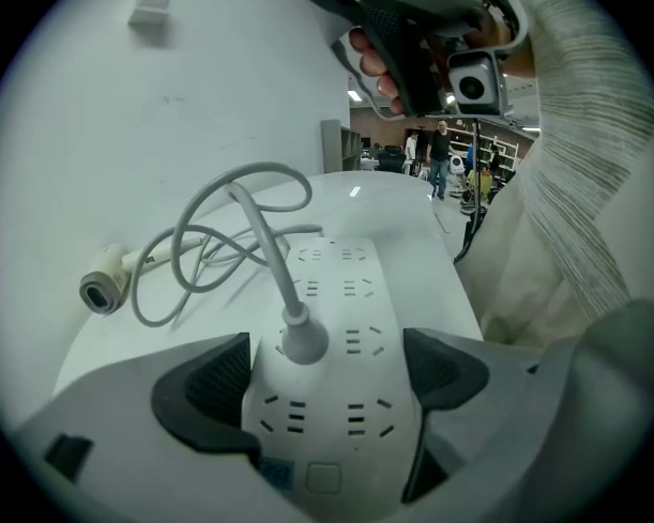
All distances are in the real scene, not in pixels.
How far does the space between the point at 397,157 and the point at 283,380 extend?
350.5 centimetres

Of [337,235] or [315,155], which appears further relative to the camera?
[315,155]

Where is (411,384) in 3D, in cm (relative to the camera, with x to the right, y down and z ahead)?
(4.9, 7.2, 7.5)

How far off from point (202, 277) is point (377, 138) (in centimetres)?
473.4

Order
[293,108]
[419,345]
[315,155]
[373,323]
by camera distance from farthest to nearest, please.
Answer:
[315,155]
[293,108]
[373,323]
[419,345]

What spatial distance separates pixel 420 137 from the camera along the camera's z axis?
285.7 cm

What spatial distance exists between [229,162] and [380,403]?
1.946 feet

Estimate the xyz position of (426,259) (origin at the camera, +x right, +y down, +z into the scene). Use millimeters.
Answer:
(116, -2, 171)

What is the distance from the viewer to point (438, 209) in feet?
6.952

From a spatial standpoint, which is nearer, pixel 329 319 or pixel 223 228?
pixel 329 319

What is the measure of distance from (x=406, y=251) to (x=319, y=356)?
0.157 meters

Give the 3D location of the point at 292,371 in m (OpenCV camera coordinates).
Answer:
(-0.019, 0.061, 0.079)

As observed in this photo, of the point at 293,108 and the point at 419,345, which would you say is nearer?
the point at 419,345

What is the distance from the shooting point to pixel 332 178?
0.546 m

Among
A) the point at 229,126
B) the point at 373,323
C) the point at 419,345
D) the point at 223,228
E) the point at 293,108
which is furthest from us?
the point at 293,108

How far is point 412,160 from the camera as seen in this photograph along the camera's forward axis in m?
2.902

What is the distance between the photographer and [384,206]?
0.297 m

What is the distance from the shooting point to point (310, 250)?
14.3 centimetres

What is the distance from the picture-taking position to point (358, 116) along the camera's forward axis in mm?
3154

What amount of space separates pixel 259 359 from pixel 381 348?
0.240ft

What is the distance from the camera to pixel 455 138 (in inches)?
108.34

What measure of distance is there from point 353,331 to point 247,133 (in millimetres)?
640

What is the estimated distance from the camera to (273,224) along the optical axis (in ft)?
0.912
